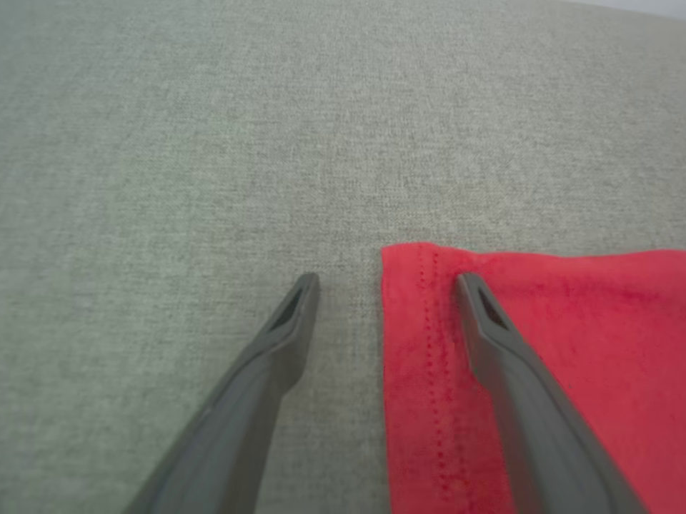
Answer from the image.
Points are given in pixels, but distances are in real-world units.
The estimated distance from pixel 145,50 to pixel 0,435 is 13.7 cm.
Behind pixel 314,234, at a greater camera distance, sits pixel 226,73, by 3.0 cm.
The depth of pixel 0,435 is 8.9 cm.
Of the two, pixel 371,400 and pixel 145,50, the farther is pixel 145,50.
